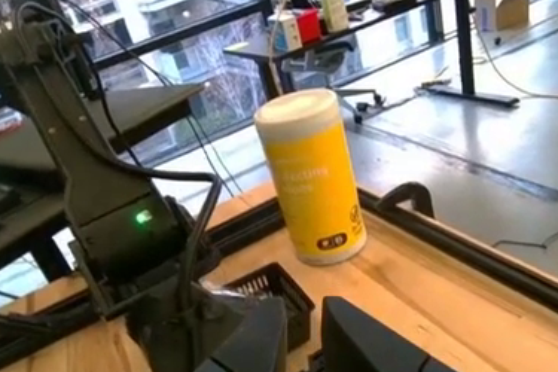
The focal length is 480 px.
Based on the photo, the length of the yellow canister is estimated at 22.8 cm.
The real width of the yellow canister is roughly 9.8 cm.
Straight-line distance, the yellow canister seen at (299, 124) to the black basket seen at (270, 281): 19.4 cm.
